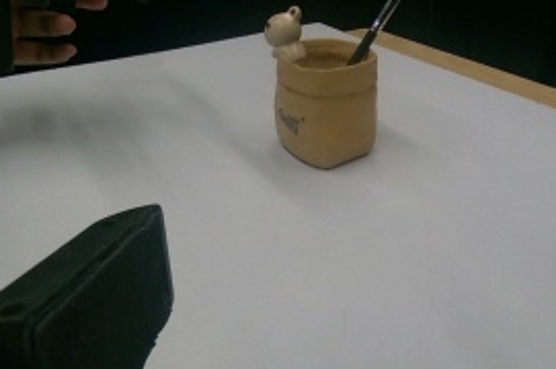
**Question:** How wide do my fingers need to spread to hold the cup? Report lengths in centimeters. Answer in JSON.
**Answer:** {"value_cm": 7.4}

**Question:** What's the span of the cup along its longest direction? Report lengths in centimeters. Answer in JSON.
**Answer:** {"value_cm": 10.5}

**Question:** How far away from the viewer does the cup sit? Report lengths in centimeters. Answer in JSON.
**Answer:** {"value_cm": 30.3}

